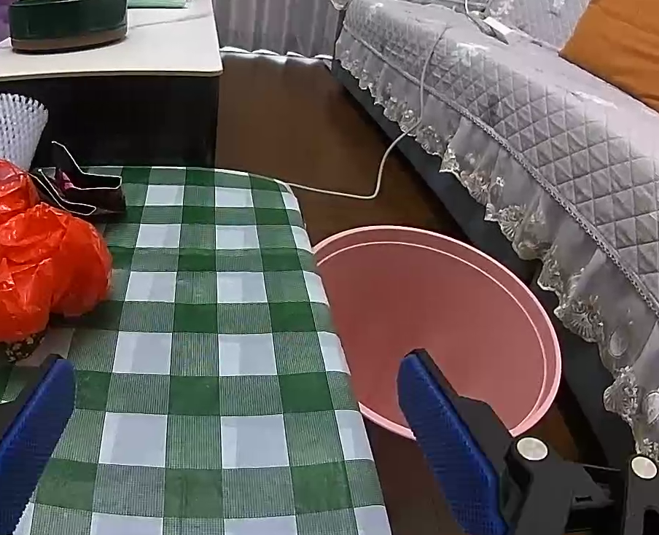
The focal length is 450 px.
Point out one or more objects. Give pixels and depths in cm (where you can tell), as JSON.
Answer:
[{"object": "red bag", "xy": [39, 267], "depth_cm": 18.8}, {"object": "grey quilted sofa", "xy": [601, 143], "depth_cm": 53.6}, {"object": "pink basin", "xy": [440, 318], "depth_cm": 48.5}, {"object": "white cable", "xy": [351, 195]}]

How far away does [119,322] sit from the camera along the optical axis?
24.8 centimetres

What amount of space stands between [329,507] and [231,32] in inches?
89.87

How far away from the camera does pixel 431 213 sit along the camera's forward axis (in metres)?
1.057

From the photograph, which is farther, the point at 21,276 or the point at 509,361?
the point at 509,361

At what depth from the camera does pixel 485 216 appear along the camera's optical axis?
80.1 cm

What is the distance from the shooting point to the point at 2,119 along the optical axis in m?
0.291

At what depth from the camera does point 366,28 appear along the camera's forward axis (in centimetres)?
132.4

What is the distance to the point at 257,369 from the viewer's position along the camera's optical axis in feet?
0.808

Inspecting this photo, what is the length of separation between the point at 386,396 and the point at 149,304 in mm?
366

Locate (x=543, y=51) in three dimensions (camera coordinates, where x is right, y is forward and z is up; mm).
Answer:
(701, 1164, 639)

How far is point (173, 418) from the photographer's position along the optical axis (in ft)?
0.687

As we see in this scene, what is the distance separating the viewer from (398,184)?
114.6 cm

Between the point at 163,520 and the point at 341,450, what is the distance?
0.094 m

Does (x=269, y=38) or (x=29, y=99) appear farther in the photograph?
(x=269, y=38)

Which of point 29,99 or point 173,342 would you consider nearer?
point 173,342

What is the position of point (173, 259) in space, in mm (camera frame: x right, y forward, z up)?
(-109, 302, 5)

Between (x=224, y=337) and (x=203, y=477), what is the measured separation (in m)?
0.091
